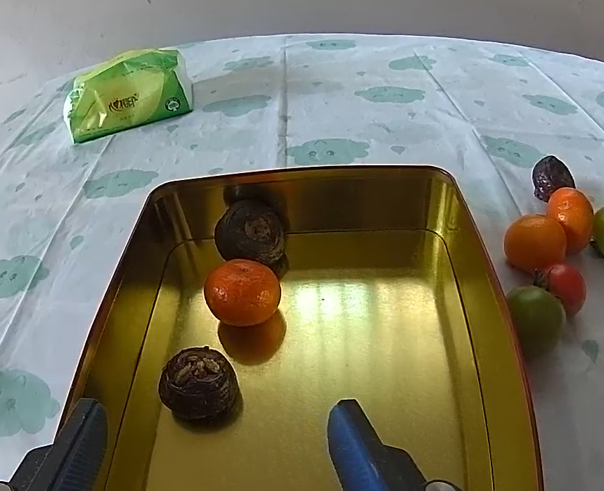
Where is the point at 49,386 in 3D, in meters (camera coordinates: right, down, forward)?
(-0.139, 0.078, 0.202)

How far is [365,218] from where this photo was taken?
258mm

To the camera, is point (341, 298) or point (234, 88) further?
point (234, 88)

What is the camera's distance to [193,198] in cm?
25.0

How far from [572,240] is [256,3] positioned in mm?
757

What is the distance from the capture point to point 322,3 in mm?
762

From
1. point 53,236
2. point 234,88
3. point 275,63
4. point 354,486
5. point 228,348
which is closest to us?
point 354,486

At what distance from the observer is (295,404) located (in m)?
0.19

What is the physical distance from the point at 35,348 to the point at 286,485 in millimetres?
173

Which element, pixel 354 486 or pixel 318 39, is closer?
pixel 354 486

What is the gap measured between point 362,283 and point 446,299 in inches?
1.91

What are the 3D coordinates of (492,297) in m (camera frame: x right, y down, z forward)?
(0.084, 0.020, 0.175)

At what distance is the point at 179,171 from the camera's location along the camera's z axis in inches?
13.63

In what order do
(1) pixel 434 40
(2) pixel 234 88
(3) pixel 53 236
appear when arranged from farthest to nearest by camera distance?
(1) pixel 434 40
(2) pixel 234 88
(3) pixel 53 236

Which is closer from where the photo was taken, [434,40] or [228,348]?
[228,348]

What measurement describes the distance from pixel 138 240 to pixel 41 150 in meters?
0.31

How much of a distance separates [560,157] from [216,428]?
34.9 centimetres

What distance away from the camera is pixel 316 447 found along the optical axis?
0.17 m

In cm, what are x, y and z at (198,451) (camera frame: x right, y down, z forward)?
(-4.4, 9.3, 17.5)

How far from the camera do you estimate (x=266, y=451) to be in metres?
0.17

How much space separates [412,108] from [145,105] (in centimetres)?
26.5

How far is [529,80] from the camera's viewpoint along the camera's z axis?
0.45 metres

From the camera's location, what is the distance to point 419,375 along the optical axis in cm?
19.9
